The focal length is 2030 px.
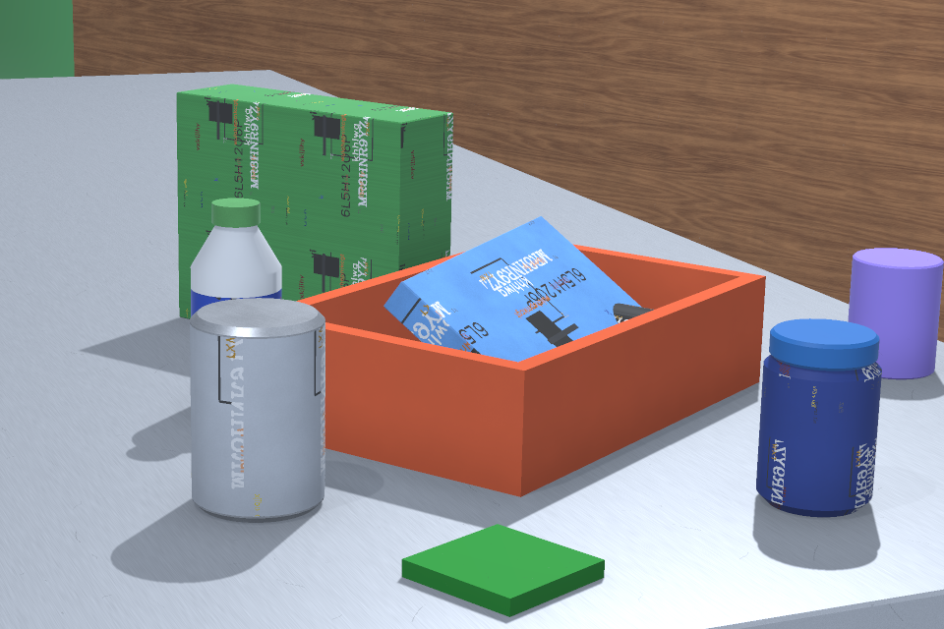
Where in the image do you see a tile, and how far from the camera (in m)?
[502,569], 1.022 m

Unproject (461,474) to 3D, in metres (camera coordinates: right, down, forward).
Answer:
(-0.006, 0.093, 1.178)

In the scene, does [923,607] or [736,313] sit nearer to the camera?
[923,607]

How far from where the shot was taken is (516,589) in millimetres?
997

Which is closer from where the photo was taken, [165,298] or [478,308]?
[478,308]

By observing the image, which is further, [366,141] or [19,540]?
[366,141]

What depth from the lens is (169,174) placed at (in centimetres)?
209.4

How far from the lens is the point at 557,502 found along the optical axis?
1149mm

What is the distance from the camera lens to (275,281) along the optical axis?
1.276 metres

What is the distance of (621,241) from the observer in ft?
6.002

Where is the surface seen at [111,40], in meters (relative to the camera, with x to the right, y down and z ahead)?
(-1.156, -0.879, 6.509)

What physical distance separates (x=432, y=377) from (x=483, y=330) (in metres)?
0.075

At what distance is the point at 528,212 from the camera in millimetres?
1944

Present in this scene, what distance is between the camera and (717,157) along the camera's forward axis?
5.104 m

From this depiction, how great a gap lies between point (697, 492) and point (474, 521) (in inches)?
5.53

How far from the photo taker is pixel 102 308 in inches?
61.13

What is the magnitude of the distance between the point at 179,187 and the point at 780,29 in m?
3.600

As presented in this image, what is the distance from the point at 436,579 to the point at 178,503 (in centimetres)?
18.8
